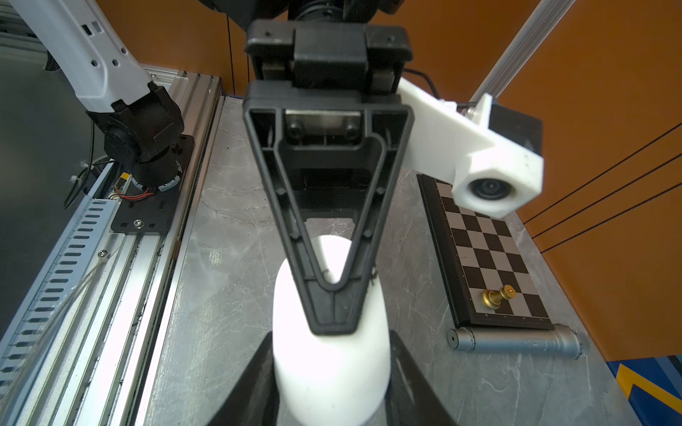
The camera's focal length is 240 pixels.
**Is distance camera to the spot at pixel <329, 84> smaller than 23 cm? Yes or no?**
Yes

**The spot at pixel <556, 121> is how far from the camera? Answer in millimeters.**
539 mm

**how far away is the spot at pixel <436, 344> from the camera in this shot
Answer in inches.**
14.3 in

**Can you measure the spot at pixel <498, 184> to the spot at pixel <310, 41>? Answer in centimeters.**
11.0 cm

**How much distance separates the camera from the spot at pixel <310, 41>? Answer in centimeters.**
8.8 cm

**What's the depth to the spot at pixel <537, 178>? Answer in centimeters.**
11.3 cm

